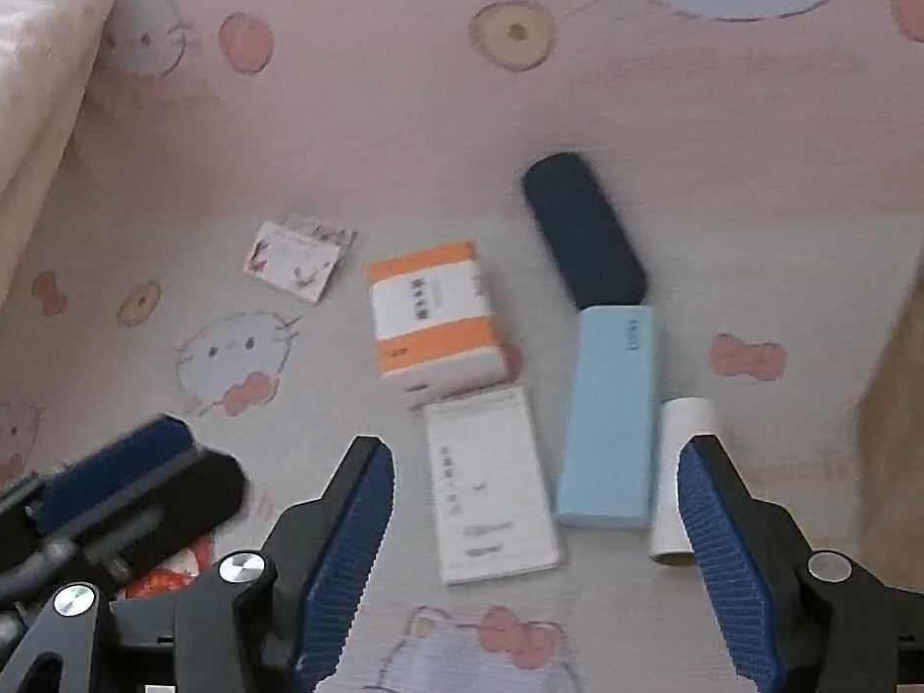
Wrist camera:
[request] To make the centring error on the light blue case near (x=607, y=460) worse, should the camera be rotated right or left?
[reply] left
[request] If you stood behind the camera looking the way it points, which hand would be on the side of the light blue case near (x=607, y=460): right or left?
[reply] right
